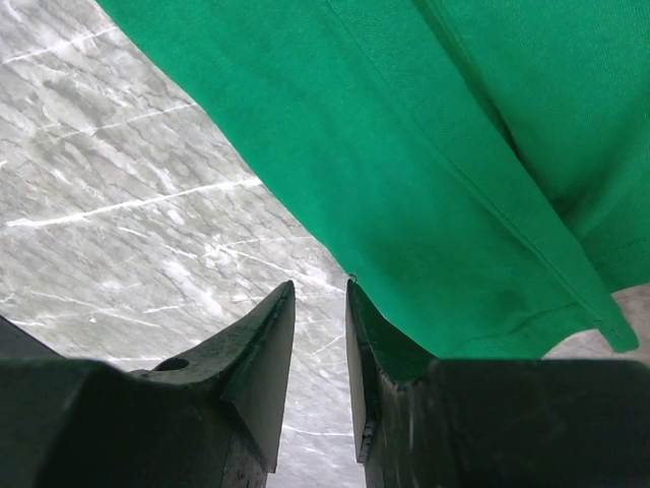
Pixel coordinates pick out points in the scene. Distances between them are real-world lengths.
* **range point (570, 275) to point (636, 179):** 0.043 metres.
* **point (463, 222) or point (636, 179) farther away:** Point (463, 222).
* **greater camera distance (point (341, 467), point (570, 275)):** Point (341, 467).
